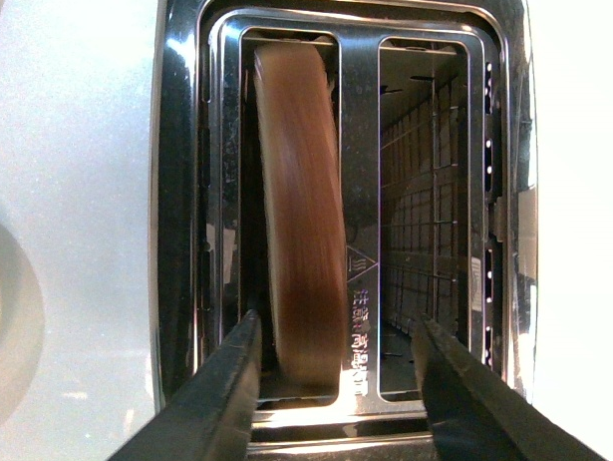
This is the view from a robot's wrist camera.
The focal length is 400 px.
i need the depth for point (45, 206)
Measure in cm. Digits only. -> 31.5
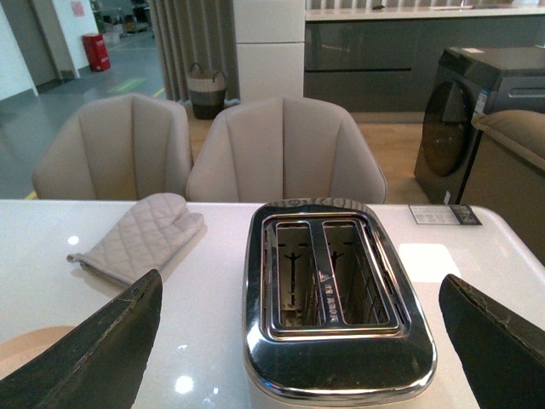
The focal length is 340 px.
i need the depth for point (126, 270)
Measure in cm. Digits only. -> 56.0
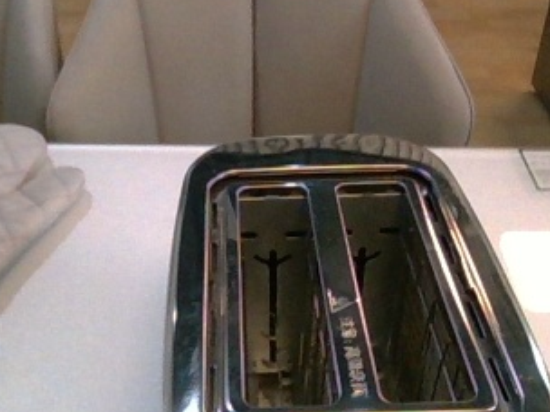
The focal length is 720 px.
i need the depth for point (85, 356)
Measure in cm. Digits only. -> 55.1
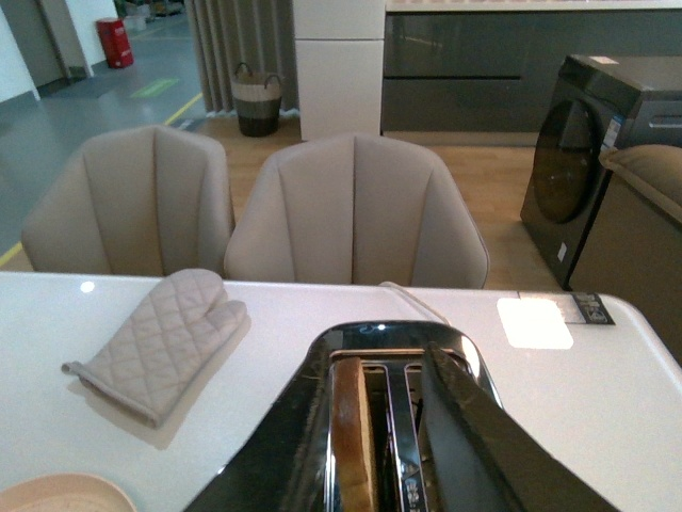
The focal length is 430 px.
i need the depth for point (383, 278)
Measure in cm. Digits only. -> 92.1
